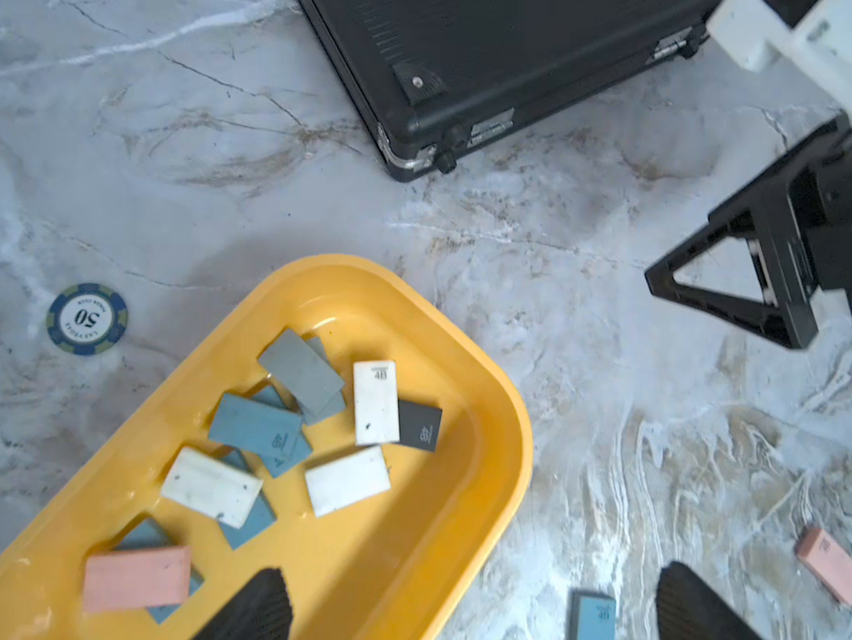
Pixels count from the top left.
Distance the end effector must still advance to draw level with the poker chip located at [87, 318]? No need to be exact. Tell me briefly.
Around 0.18 m to go.

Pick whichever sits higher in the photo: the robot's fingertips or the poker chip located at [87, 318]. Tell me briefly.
The poker chip located at [87, 318] is higher in the photo.

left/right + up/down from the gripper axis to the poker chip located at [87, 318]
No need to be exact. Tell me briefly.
The gripper should go 0.22 m left and 0.03 m down.

